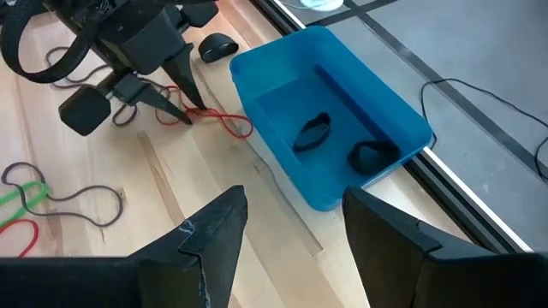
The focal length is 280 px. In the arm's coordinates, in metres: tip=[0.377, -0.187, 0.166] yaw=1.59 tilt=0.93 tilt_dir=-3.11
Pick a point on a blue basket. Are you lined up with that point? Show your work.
Blue basket: pixel (342, 112)
Spot straight below the gripper: (287, 273)
Offset right in the image ≈ 0.071 m
Offset up in the image ≈ 0.179 m
Image right, in the arm's axes = (cos(yaw), sin(yaw)) = (cos(1.59), sin(1.59)) = (-0.019, 1.000)
Image up, in the arm's axes = (-sin(yaw), cos(yaw)) = (-1.000, -0.019)
Move = offset right * image right + offset up * image up = 0.071 * (-0.019, 1.000) + 0.179 * (-1.000, -0.019) = (-0.180, 0.068) m
New position = tip + move = (0.377, -0.187) + (-0.180, 0.068) = (0.197, -0.119) m
Distance to move = sqrt((-0.180)^2 + 0.068^2) = 0.192 m
Lined up (within 0.02 m)? 0.192 >= 0.02, so no
